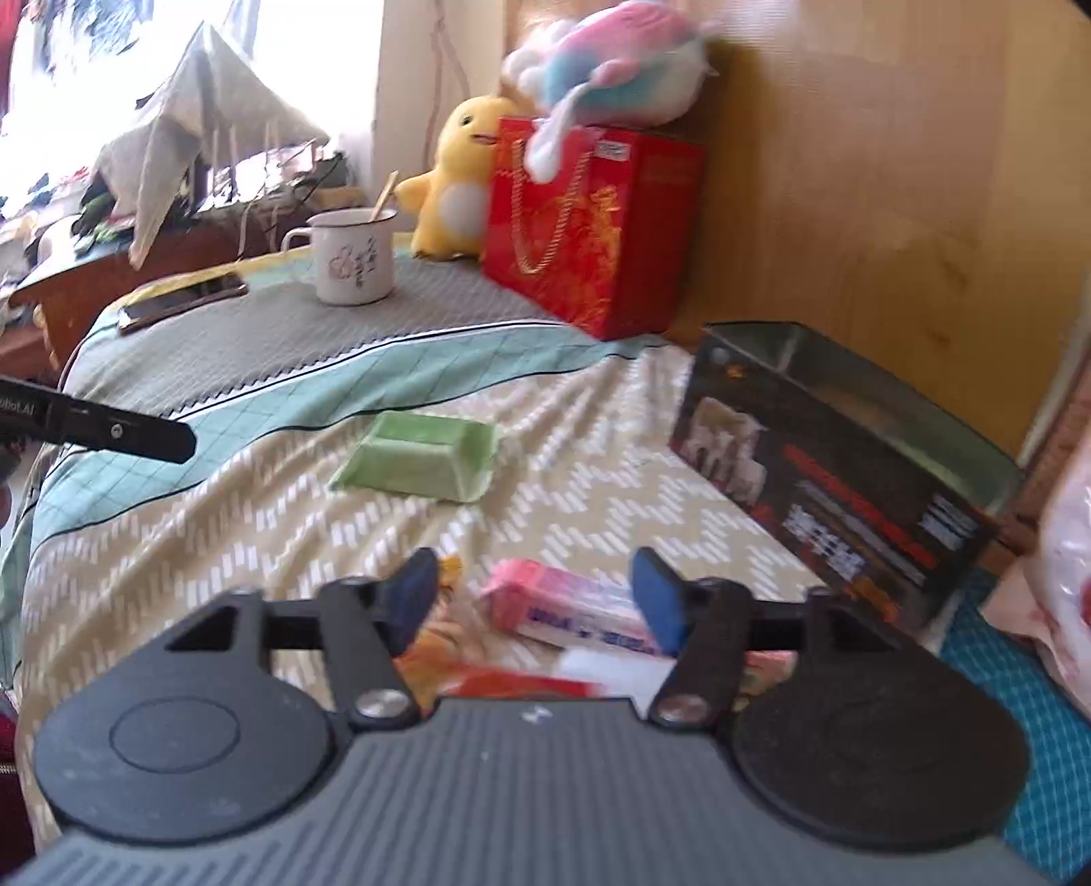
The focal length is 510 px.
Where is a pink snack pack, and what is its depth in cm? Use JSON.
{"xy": [547, 604], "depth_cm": 18.3}
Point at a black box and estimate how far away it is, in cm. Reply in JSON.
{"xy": [873, 484], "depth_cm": 19.5}
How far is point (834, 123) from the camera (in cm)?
29.9
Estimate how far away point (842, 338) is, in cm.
37.4
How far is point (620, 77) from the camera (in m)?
0.320
